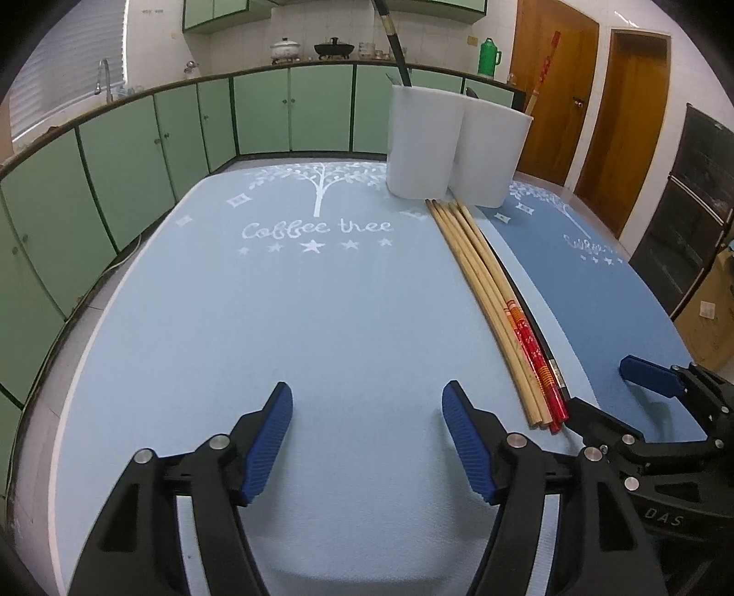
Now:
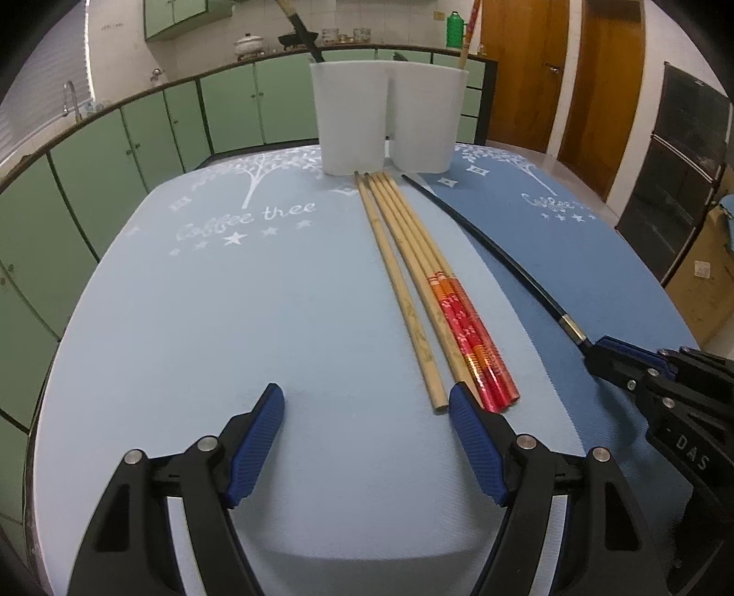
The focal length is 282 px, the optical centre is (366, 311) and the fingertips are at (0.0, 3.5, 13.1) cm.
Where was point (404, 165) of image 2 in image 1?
[465, 197]
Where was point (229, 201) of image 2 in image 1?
[294, 207]
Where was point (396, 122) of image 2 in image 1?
[463, 155]
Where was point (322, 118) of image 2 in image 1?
[398, 140]
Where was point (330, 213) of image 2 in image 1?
[407, 235]
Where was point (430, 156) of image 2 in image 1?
[490, 191]
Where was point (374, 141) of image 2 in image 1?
[443, 171]
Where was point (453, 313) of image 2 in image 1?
[523, 339]
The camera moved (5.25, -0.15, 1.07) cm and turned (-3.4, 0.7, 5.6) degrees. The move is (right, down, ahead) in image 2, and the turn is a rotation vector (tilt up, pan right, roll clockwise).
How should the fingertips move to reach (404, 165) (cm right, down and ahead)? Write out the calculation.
Same point in image 1: (465, 197)
Lens distortion: too large to triangulate
Depth by eye ~ 26.6 cm
Right of the camera ~ 4.0 cm
Down from the camera ~ -15.3 cm
From the fingertips = (right, down, depth) - fingertips = (4.0, -15.3, 26.6) - (0.0, 3.5, 13.1) = (4.0, -18.8, 13.5) cm
If I closed now, would that point be between the fingertips? no
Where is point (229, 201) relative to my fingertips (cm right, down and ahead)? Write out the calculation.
Same point in image 1: (294, 207)
Lens distortion: too large to triangulate
Depth by eye ~ 23.4 cm
Right of the camera ~ -13.3 cm
Down from the camera ~ -10.6 cm
From the fingertips = (right, down, depth) - fingertips = (-13.3, -10.6, 23.4) - (0.0, 3.5, 13.1) = (-13.3, -14.1, 10.3) cm
If I closed now, would that point be between the fingertips? no
